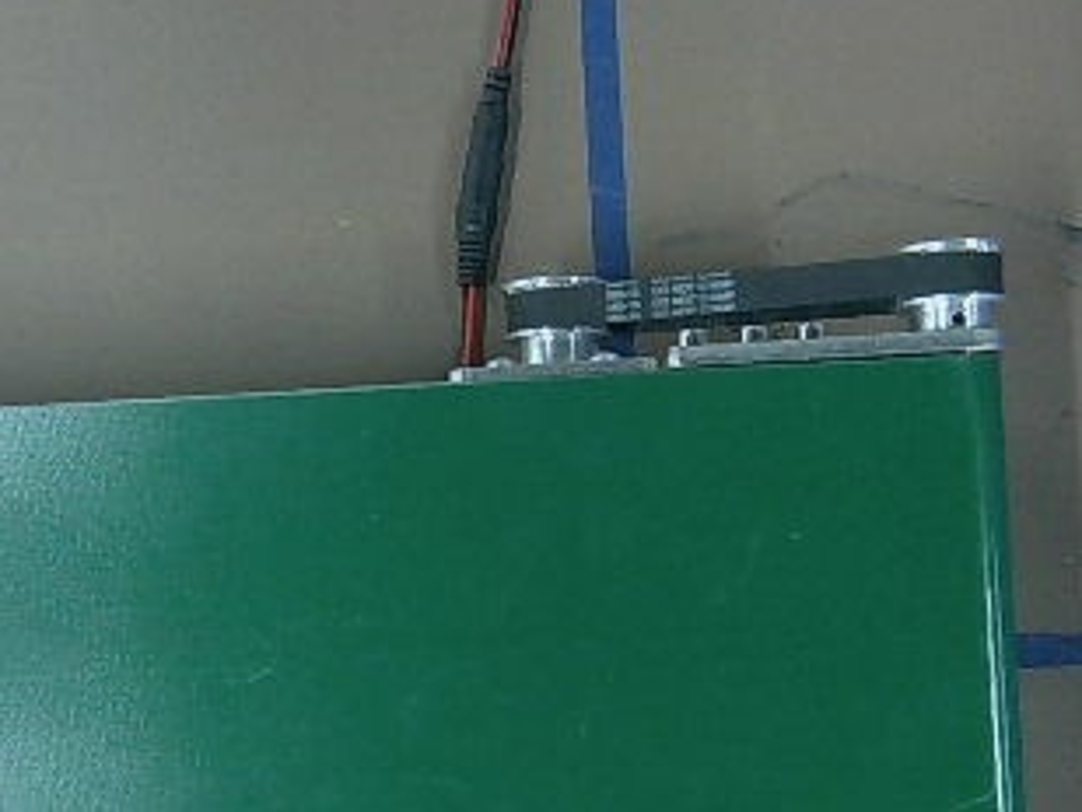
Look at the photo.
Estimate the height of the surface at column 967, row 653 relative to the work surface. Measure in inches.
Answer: 2.6 inches
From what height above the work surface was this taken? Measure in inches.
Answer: 17.7 inches
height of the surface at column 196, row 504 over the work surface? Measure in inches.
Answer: 2.6 inches
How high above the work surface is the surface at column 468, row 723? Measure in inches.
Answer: 2.6 inches
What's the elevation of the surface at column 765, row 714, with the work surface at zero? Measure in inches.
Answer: 2.6 inches
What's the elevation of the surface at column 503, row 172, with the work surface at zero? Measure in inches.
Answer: 0.0 inches
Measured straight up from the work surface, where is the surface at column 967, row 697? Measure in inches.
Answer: 2.6 inches
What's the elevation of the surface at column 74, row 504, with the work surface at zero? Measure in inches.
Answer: 2.6 inches
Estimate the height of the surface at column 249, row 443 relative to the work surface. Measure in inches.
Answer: 2.6 inches
